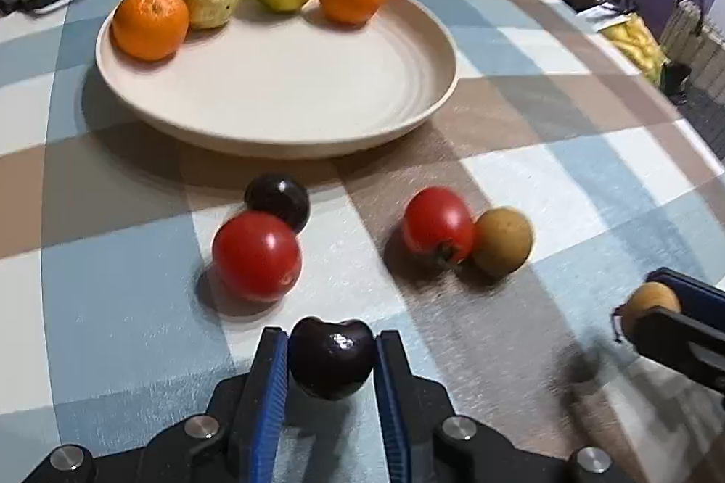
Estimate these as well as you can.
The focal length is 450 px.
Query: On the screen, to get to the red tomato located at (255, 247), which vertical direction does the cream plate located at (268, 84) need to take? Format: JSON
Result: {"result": "down"}
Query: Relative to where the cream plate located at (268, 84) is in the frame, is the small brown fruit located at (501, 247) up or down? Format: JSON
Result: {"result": "down"}
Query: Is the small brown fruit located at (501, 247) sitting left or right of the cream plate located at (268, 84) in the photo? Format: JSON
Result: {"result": "right"}
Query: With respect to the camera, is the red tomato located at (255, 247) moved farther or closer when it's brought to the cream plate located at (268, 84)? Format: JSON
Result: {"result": "farther"}
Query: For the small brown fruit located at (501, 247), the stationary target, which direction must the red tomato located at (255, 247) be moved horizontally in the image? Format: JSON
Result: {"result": "right"}
